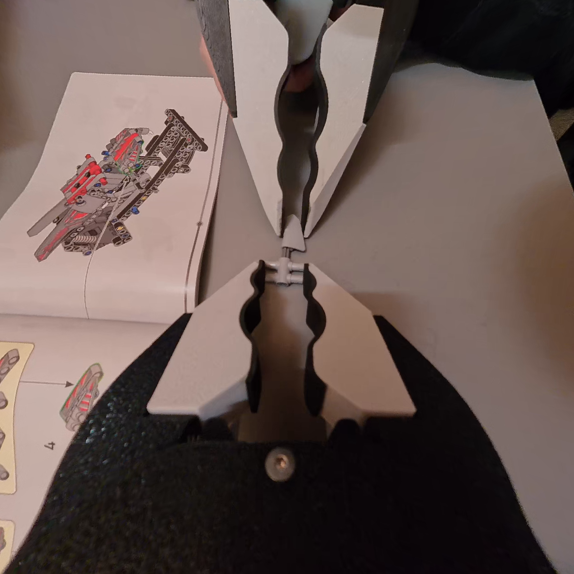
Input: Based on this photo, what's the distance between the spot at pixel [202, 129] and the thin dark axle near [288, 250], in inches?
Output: ~4.5 inches
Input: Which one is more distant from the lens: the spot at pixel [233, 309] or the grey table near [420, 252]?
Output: the grey table near [420, 252]
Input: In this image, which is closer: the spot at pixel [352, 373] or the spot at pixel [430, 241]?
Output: the spot at pixel [352, 373]
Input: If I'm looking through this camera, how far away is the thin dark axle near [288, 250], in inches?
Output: ~6.1 inches
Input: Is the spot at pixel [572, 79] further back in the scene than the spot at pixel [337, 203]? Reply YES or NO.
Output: YES
